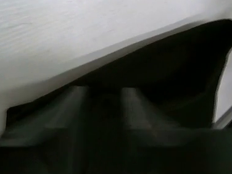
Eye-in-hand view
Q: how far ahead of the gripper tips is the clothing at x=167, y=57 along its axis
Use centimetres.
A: 9cm.
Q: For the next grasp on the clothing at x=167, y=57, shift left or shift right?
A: Right.
